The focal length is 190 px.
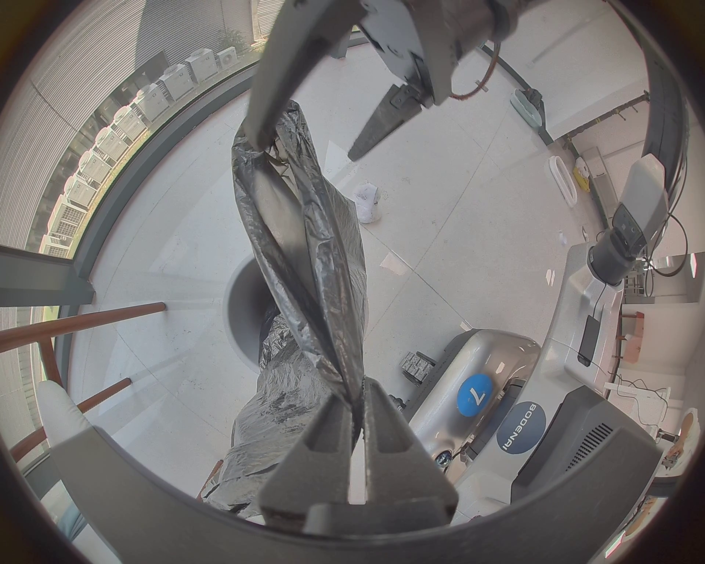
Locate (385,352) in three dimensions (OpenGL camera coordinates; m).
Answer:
(0.103, -0.218, -0.566)

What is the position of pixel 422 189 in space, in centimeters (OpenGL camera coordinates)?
(25.0, 33.0, -62.2)

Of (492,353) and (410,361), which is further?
(410,361)

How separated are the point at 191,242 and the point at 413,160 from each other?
2.590 ft

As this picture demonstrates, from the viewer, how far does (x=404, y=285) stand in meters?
0.589

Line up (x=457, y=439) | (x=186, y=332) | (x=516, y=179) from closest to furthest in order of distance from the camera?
(x=457, y=439)
(x=186, y=332)
(x=516, y=179)

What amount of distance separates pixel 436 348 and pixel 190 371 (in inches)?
31.00

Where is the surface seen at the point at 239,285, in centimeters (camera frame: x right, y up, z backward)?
(-17.5, -0.5, -27.3)

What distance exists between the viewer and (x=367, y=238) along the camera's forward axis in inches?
22.51

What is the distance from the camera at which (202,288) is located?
45.3cm

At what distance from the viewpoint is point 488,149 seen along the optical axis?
735 millimetres

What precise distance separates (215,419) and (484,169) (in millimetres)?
1451

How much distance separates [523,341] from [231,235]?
0.883 metres

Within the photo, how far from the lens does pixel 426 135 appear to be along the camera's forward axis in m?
0.646

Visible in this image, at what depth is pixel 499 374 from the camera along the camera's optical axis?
0.357 meters

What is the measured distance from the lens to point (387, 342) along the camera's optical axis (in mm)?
569

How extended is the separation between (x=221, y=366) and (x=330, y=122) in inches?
34.11

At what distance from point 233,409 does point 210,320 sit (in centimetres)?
27.9

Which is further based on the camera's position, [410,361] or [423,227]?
[423,227]

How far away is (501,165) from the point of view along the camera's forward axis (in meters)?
0.749

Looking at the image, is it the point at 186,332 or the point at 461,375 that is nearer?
the point at 461,375

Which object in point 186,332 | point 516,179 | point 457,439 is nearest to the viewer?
point 457,439

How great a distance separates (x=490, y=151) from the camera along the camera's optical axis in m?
0.738
